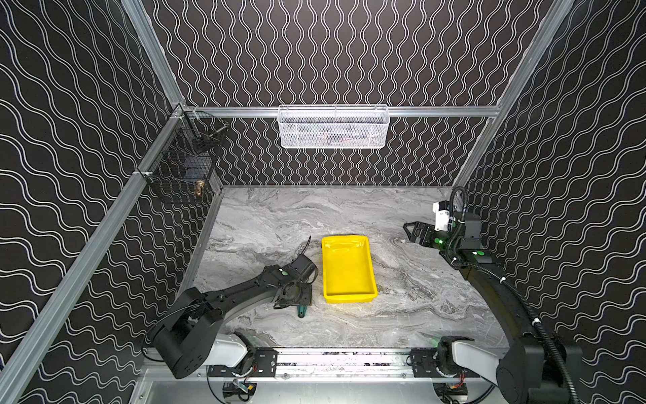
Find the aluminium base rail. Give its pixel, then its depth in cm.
(291, 364), 76.7 cm
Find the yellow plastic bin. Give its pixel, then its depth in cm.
(348, 270), 93.5 cm
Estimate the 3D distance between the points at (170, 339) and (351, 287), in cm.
59.7
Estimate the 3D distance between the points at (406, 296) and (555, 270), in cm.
42.7
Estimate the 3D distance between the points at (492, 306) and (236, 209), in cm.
100.7
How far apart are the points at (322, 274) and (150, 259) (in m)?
0.554
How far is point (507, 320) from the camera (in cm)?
46.8
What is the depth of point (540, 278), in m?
0.766
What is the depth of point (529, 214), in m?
0.811
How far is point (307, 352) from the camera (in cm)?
78.7
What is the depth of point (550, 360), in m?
0.444
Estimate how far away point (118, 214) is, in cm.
62.5
